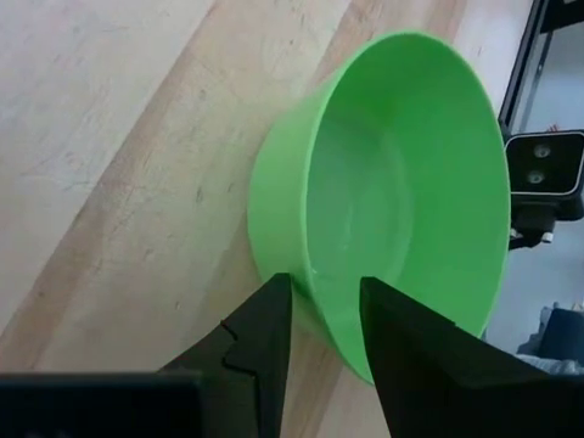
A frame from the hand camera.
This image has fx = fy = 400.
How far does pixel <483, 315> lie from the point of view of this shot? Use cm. 16.2cm
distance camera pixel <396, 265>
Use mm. 190mm
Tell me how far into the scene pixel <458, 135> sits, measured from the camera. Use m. 0.168m
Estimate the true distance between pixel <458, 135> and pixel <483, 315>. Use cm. 7.6cm
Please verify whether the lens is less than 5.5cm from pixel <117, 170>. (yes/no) no
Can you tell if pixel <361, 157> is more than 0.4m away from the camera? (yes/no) no
